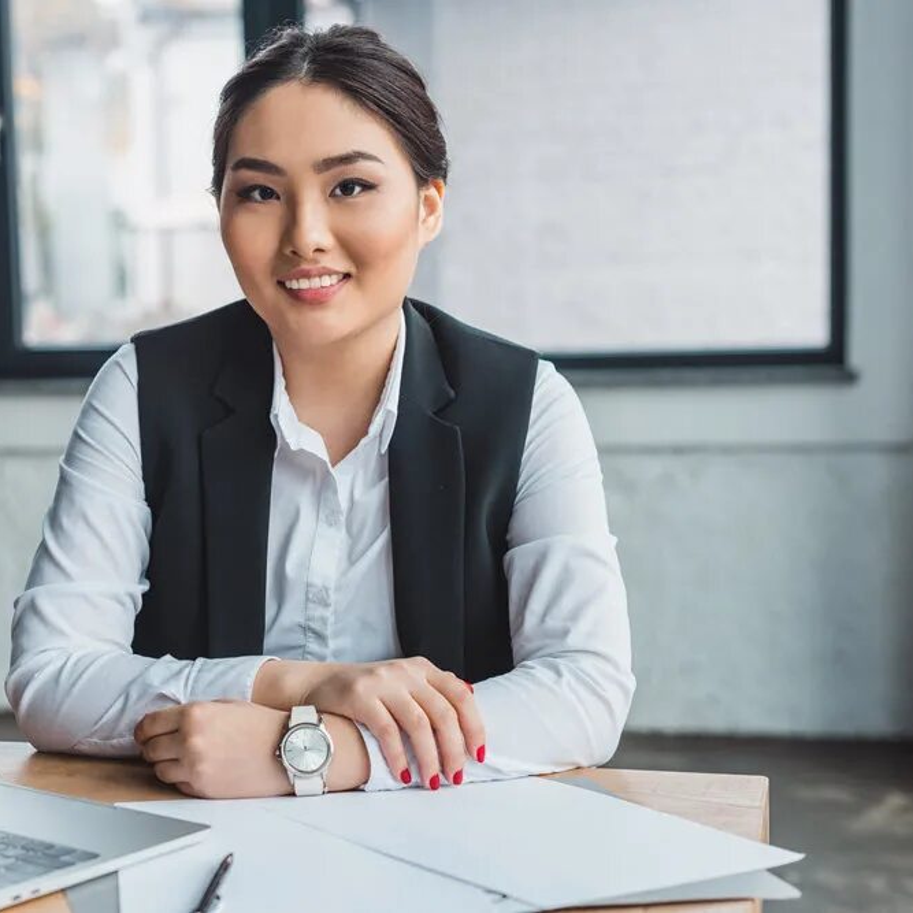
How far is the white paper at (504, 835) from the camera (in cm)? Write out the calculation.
Opposite edges: (272, 803), (799, 860)
Real span ~ 35.2 cm
Span in the image = sqrt((799 - 272)**2 + (860 - 803)**2) = 530 px
Focal length ~ 1540 px
Depth = focal length * real span / span in the image = 1540 * 35.2 / 530 = 102.3 cm
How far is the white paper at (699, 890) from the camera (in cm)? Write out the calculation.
Opposite edges: (603, 899), (800, 892)
Real span ~ 12.0 cm
Span in the image = sqrt((800 - 603)**2 + (899 - 892)**2) = 197 px
Depth = focal length * real span / span in the image = 1540 * 12.0 / 197 = 93.8 cm
